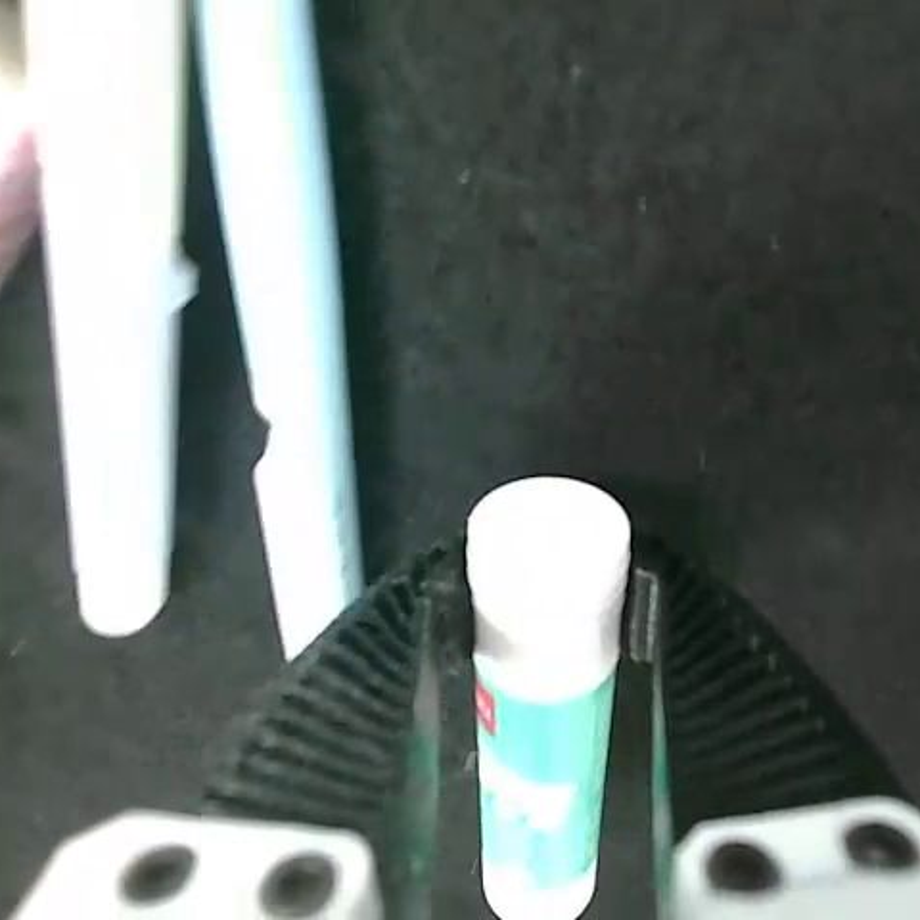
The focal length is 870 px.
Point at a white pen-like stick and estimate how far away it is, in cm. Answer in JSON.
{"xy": [257, 43], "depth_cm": 9.5}
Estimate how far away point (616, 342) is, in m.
0.11
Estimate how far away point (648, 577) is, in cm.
11.8
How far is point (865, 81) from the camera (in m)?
0.09
